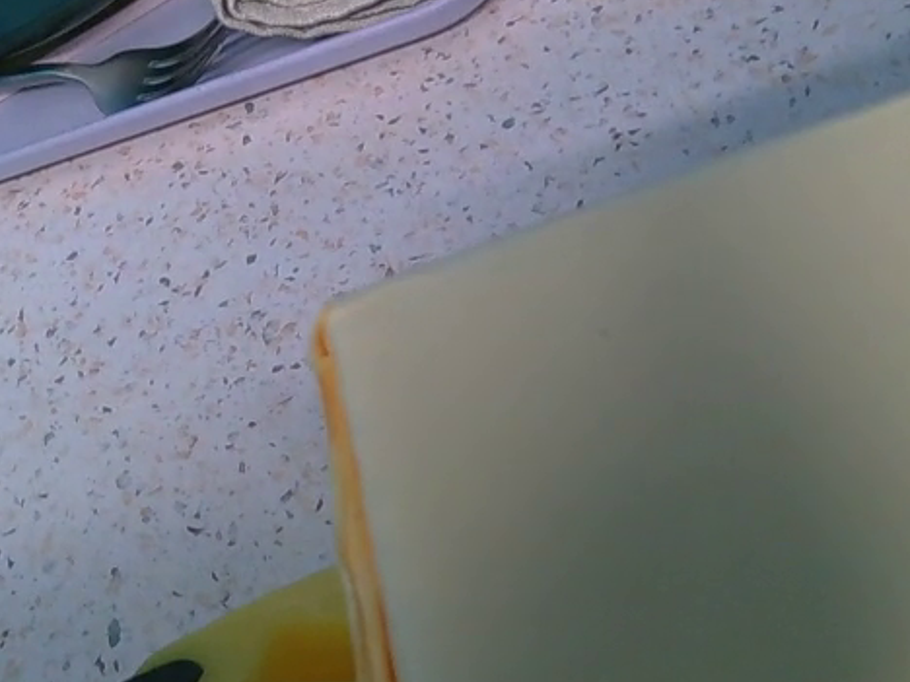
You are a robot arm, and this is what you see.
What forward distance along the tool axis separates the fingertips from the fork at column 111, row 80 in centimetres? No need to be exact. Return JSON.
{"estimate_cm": 16}
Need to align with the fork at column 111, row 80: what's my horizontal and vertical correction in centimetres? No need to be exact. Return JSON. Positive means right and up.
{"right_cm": -11, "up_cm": 3}
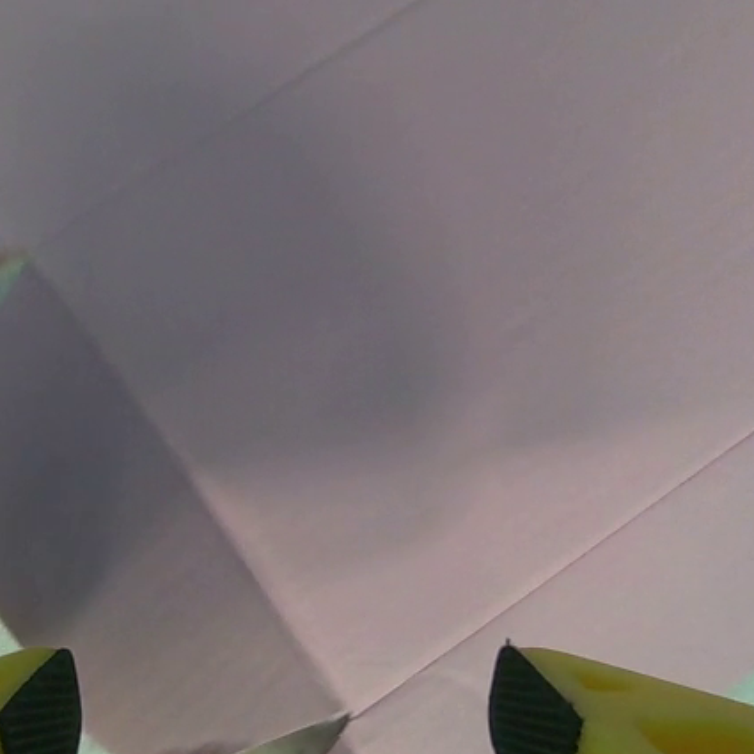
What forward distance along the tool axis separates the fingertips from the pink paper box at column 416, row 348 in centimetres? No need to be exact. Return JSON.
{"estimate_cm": 5}
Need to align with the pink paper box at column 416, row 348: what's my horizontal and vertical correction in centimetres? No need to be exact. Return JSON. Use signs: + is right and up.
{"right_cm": 2, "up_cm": 3}
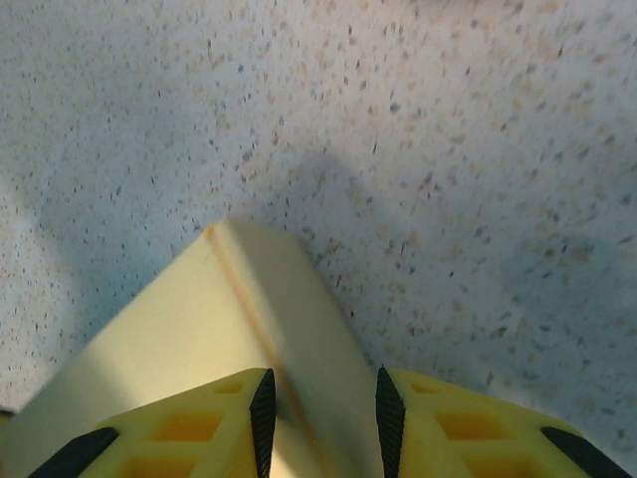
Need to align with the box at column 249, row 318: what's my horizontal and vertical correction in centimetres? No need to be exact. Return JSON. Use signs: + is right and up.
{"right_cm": -2, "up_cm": 1}
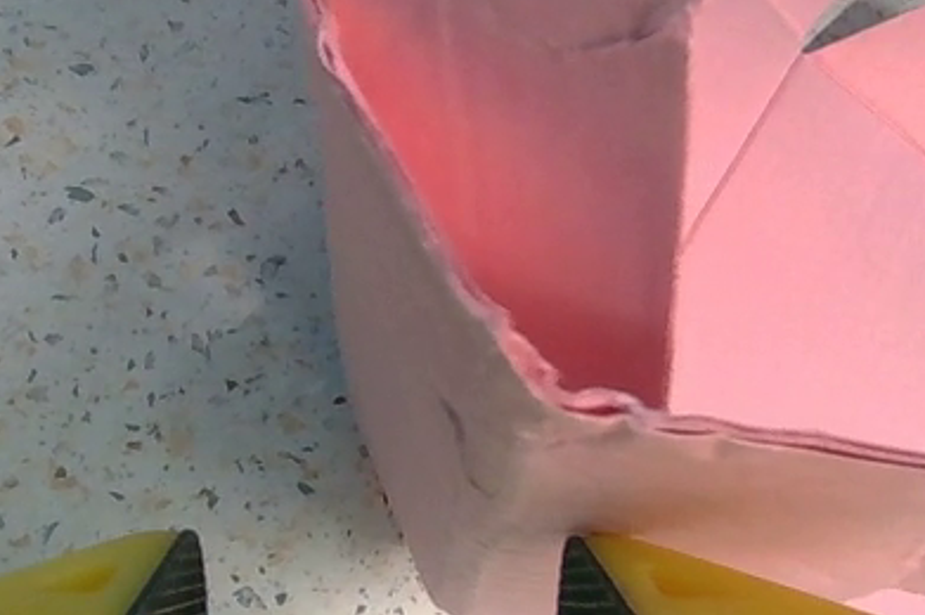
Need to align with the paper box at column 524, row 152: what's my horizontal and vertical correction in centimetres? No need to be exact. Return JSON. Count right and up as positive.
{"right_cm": 1, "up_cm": 4}
